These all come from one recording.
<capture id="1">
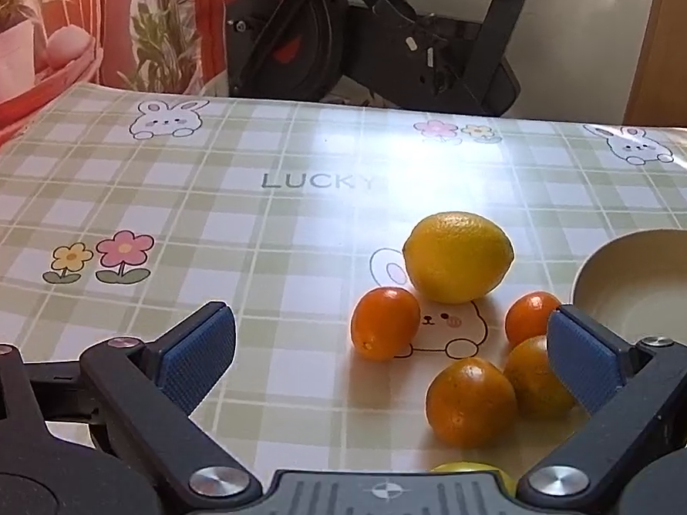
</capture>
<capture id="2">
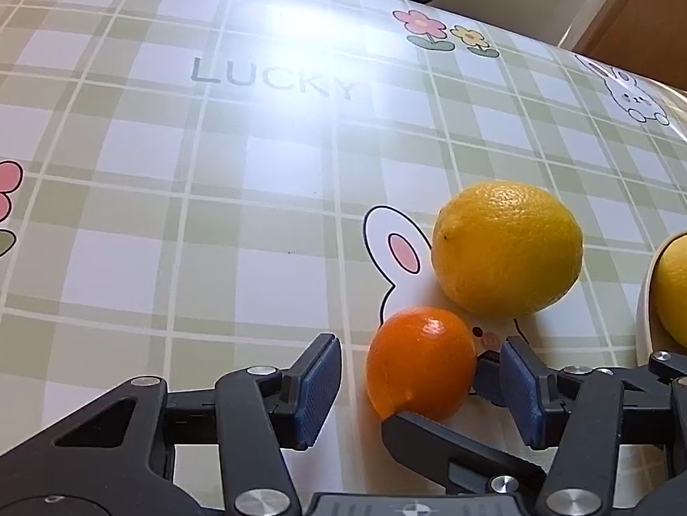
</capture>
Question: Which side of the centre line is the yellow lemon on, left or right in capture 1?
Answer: right

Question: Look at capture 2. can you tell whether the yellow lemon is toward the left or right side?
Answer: right

